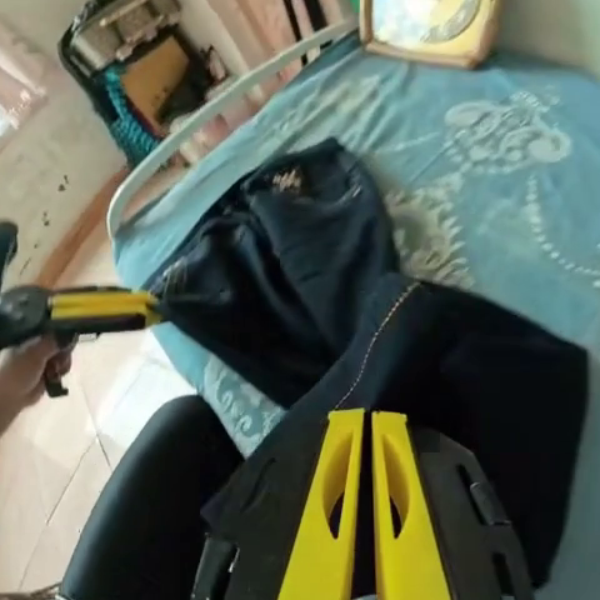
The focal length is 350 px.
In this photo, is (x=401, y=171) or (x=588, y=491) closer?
(x=588, y=491)

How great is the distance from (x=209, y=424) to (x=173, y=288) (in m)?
0.291

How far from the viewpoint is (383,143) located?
0.706 metres

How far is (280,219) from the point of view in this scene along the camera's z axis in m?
0.615

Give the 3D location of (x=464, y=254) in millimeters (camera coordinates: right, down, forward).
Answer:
(232, -78, 488)

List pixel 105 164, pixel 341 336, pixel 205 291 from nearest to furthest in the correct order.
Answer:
pixel 341 336
pixel 205 291
pixel 105 164

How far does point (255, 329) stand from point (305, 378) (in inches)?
4.75

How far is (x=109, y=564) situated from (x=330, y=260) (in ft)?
1.690

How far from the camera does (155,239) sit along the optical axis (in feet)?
2.835

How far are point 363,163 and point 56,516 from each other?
7.135 ft

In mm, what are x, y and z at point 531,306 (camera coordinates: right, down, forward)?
(296, -10, 402)

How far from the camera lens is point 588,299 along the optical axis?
37.3cm

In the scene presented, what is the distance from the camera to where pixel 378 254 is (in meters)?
0.508

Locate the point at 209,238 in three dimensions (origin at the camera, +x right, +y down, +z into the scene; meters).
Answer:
(-0.177, -0.126, 0.707)

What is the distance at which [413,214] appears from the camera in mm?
569

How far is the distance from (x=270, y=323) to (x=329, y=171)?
1.111 ft

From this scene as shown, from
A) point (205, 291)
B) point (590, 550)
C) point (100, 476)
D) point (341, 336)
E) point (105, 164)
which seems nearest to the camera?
point (590, 550)

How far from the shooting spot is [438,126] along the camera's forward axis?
0.673m

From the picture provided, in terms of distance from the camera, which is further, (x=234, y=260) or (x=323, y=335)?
(x=234, y=260)

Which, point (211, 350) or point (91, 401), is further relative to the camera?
point (91, 401)

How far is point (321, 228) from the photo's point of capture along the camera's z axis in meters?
0.573

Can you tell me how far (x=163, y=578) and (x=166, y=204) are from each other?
0.855 meters

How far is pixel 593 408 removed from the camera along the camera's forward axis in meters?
0.299
